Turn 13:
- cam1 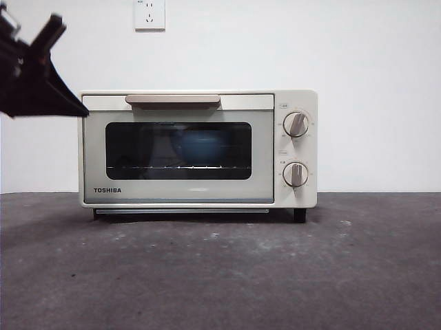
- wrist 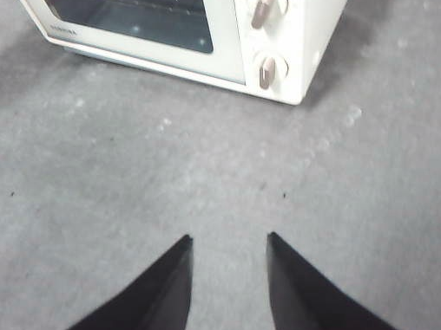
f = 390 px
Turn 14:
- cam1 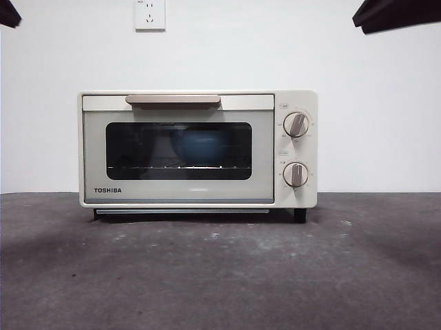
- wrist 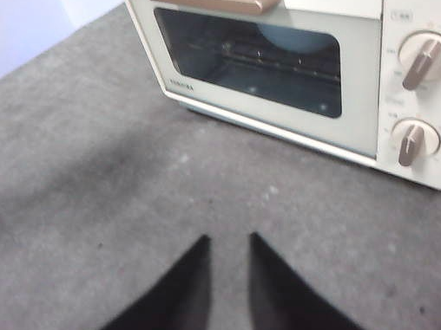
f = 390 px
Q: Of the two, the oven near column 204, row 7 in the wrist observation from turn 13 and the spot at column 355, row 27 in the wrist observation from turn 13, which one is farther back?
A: The spot at column 355, row 27 in the wrist observation from turn 13
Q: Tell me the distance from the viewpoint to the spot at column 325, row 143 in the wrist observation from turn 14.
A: 39.4 cm
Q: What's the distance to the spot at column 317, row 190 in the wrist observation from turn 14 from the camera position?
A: 39.8 cm
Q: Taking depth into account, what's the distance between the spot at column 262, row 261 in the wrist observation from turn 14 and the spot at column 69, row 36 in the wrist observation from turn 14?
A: 83.8 cm
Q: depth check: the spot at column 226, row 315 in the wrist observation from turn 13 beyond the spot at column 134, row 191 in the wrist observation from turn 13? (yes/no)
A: No
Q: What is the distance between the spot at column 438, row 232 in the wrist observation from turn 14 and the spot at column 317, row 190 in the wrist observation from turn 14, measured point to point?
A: 11.3 cm
